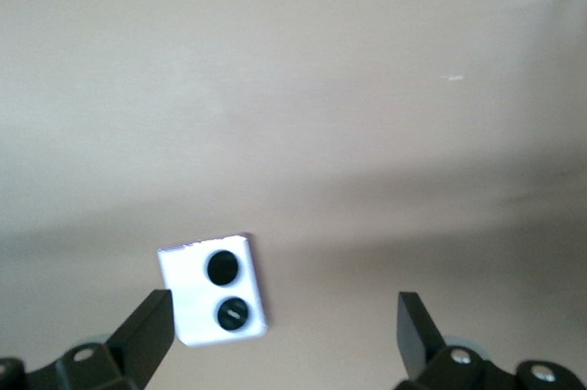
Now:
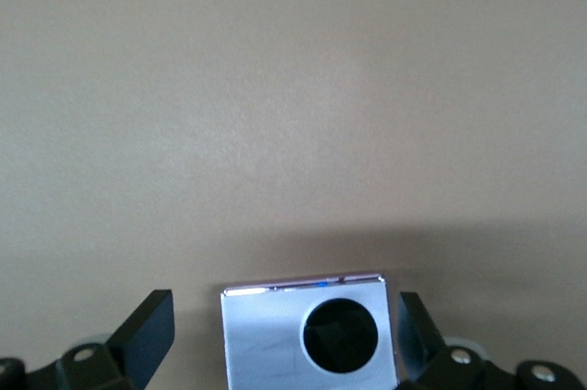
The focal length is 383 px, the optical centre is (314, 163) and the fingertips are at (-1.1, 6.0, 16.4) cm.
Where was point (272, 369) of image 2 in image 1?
[193, 294]
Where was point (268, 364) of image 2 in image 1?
[191, 291]
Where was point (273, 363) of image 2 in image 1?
[193, 290]
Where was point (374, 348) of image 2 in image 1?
[242, 275]
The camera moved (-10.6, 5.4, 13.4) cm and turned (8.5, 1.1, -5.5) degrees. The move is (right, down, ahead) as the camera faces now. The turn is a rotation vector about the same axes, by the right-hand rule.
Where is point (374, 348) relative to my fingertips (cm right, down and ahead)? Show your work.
Same point in image 1: (242, 275)
Lens distortion: small
Without the rotation = (242, 275) rotated by (-8.5, -1.1, 5.5) degrees = (216, 332)
Parallax in x = 216 - 374 = -158 px
Pixels from centre = 216 - 314 = -98 px
Depth = (focal length * move right - pixels from centre * move ahead) / parallax = (383 * (-10.6) - (-98) * 13.4) / (-158) = (-4059.8 - (-1313.2)) / (-158) = -2746.6 / (-158) = 17.4 cm
Right of the camera = (x - centre x) * depth / focal length = (374 - 314) * 17.4 / 383 = 2.7 cm
Down from the camera = (y - centre y) * depth / focal length = (348 - 163) * 17.4 / 383 = 8.4 cm
From the fingertips = (right, down, depth) - fingertips = (2.7, 8.4, 17.4) - (-1.1, 6.0, 16.4) = (3.8, 2.4, 1.0) cm
Between the fingers? no
